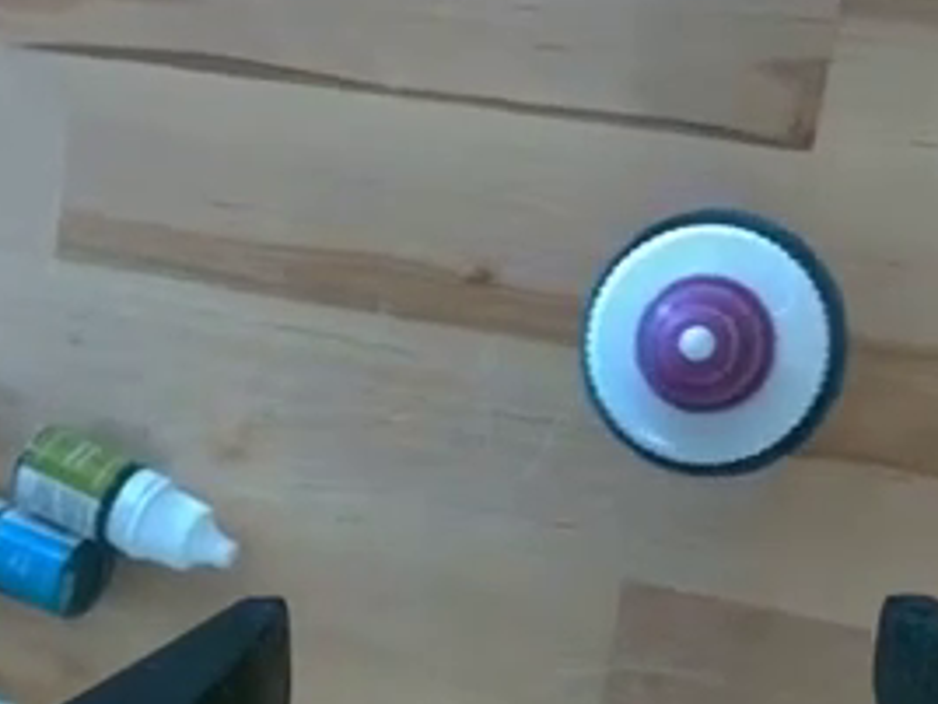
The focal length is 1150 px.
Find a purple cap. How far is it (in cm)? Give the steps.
Position in the image: (705, 323)
Endpoints: (638, 344), (771, 344)
Apparent span = 771 - 638 = 133 px
Real span ≈ 1.4 cm
Distance = focal length * real span / apparent span = 1150 * 1.4 / 133 = 12.1 cm
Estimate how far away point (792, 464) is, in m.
0.221
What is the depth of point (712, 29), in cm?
21.6
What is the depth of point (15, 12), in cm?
24.6
